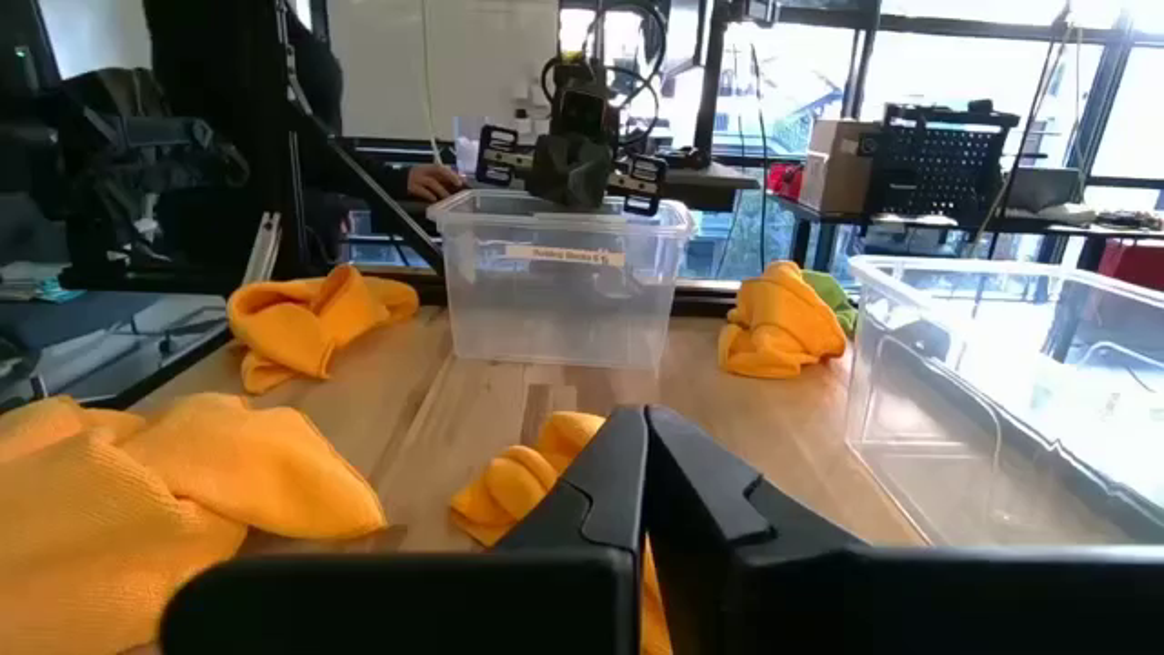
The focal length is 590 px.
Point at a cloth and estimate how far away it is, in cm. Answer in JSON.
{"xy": [782, 333], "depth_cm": 61.2}
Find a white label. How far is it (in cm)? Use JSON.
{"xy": [535, 253], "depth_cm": 54.2}
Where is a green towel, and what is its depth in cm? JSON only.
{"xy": [822, 282], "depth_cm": 68.0}
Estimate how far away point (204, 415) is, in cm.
34.0
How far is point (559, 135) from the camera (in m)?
0.570
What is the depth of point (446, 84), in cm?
327.7
